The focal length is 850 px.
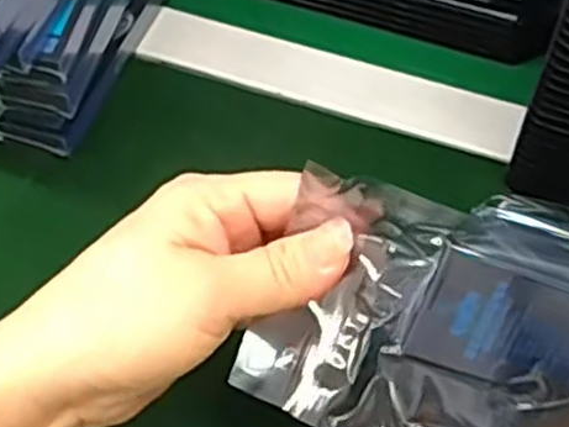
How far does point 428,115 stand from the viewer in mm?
438

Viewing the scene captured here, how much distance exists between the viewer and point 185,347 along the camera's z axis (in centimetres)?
26.5

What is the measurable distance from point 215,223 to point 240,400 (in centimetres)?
10.2

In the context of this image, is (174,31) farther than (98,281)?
Yes

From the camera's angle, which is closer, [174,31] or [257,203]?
[257,203]

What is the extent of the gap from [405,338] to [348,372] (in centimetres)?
2.3

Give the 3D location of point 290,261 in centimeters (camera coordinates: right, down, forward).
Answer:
(0.2, 1.5, 27.3)

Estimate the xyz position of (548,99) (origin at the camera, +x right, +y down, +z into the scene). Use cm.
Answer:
(11.5, -4.9, 36.1)

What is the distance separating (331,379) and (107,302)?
81mm

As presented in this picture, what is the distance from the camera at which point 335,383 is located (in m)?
0.293

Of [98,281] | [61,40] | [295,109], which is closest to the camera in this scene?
[98,281]

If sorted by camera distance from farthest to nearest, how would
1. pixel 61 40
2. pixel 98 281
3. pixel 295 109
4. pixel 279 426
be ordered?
pixel 295 109 → pixel 61 40 → pixel 279 426 → pixel 98 281

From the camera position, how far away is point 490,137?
425 millimetres

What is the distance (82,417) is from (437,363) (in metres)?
0.117

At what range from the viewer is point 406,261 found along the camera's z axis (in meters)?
0.275

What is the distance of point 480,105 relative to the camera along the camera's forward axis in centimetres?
44.0

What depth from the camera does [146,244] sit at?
0.273 m

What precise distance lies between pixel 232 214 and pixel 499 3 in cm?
24.1

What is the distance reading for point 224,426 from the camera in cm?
34.7

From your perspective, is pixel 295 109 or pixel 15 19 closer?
pixel 15 19

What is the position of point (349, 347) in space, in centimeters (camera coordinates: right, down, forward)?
(2.2, 4.5, 29.0)

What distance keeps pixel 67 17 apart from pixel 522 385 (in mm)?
256

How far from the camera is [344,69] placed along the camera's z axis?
459 mm
